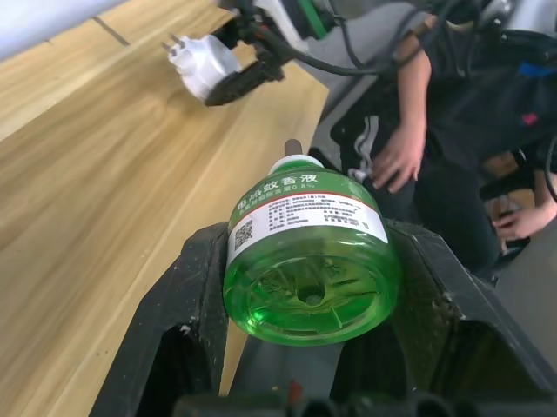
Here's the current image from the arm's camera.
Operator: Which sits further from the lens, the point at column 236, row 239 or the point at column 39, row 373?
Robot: the point at column 39, row 373
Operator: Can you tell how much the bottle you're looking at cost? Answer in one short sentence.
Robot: I can't tell what the bottle cost from the photo.
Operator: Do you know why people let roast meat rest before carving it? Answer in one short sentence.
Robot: Resting helps the meat keep more of its juices when it's cut.
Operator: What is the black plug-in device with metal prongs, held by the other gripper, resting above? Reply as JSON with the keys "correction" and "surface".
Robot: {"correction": "the plug-in device is white, not black", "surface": "a wooden tabletop"}
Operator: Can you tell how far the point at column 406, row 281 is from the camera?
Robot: about 7.6 centimetres
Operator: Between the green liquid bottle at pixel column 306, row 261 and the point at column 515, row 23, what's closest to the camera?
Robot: the green liquid bottle at pixel column 306, row 261
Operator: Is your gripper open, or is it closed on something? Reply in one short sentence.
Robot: It's closed on a bottle.
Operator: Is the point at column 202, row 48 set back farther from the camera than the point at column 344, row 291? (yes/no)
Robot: yes
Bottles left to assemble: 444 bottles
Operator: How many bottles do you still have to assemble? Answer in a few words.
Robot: 444 bottles.
